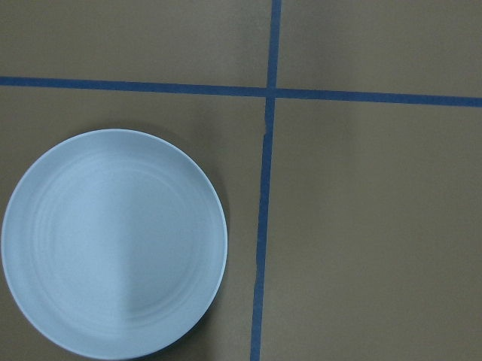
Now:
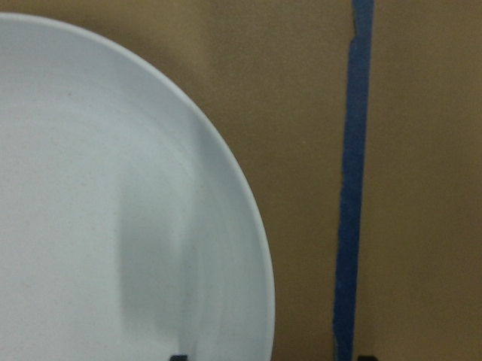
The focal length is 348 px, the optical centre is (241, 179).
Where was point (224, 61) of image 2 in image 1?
[210, 143]
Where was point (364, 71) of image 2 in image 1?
[269, 148]
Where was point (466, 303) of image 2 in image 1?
[313, 247]
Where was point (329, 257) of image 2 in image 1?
[255, 227]
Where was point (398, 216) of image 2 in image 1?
[284, 210]
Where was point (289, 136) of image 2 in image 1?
[238, 175]
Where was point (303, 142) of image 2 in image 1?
[244, 178]
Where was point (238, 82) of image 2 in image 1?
[216, 152]
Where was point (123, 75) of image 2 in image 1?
[169, 152]
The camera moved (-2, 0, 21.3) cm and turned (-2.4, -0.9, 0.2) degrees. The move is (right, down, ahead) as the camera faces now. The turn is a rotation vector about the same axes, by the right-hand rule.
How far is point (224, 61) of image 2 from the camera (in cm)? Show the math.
Same point in image 1: (210, 143)
Lens distortion: small
Without the rotation = (210, 143) rotated by (2.4, 0.9, -0.2) degrees = (215, 128)
Parallax in y = 128 - 61 = 67 px
Pixels from centre = 128 - 179 = -51 px
Depth = (focal length · move down - pixels from centre · move ahead) / parallax = (348 · 0 - (-51) · 21.3) / 67 = (0 - (-1086.3)) / 67 = 1086.3 / 67 = 16.2 cm
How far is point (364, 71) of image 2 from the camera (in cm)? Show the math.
Same point in image 1: (269, 148)
Lens distortion: small
Without the rotation = (269, 148) rotated by (2.4, 0.9, -0.2) degrees = (275, 133)
Parallax in x = 275 - 364 = -89 px
Pixels from centre = 275 - 241 = 34 px
Depth = (focal length · move right - pixels from centre · move ahead) / parallax = (348 · (-2) - 34 · 21.3) / (-89) = (-696 - 724.2) / (-89) = -1420.2 / (-89) = 16.0 cm
